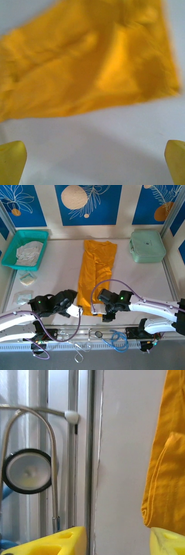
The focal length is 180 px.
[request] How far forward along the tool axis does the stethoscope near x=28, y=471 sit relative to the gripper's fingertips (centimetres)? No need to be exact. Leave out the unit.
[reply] 8
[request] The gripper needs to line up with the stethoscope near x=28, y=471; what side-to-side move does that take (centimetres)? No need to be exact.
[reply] left: 9
